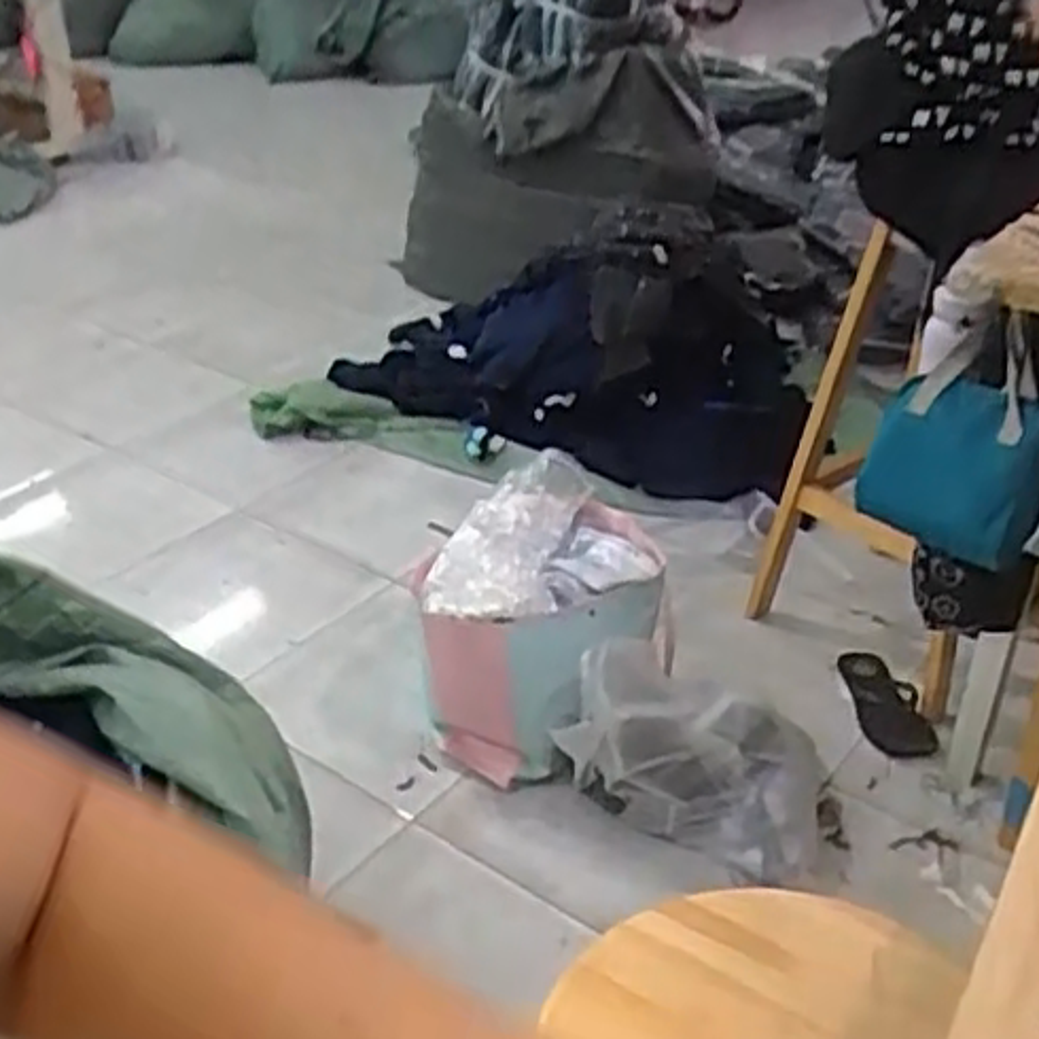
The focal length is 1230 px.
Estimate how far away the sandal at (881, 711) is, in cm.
182.7
